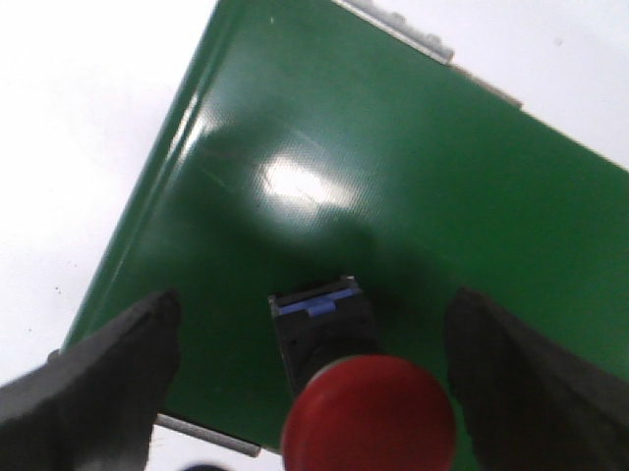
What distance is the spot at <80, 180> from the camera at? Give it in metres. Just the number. 0.221
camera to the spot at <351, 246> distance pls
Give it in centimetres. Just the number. 17.1
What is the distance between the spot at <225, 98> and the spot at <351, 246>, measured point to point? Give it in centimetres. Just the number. 6.6
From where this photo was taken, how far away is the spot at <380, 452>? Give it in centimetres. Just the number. 10.3
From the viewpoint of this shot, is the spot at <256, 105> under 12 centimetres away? no
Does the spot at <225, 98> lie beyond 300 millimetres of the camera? no
